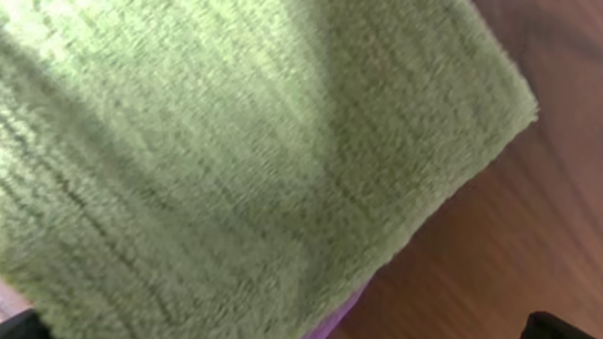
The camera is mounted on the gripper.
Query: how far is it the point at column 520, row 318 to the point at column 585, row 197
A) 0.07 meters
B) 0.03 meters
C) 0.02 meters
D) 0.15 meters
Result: A
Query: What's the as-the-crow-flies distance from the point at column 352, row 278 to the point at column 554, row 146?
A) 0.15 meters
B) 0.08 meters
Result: A
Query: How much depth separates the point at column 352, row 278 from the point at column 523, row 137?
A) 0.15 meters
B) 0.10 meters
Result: B
